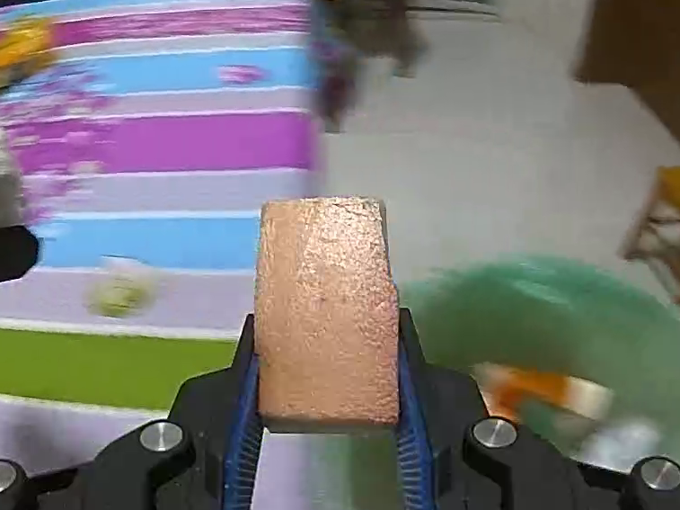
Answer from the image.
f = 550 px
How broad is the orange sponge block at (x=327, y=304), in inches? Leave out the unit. 1.1
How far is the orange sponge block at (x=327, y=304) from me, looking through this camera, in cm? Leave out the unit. 10.9
